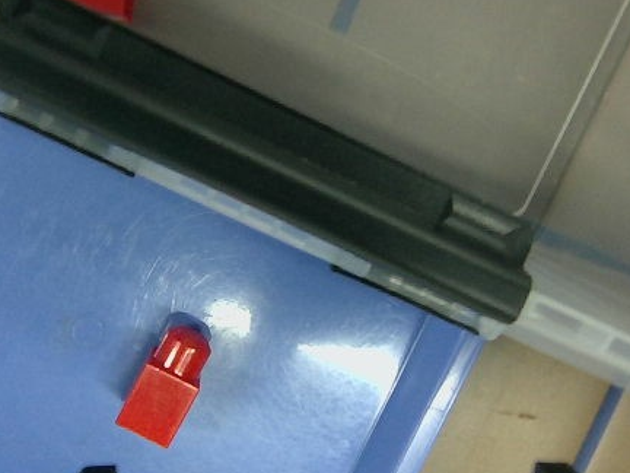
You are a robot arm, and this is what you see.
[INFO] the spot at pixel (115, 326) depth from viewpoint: 39.0cm
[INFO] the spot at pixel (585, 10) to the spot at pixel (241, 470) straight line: 34.3cm
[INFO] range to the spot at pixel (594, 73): 40.7cm
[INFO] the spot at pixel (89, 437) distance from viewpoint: 39.9cm
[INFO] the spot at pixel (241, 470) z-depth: 41.5cm
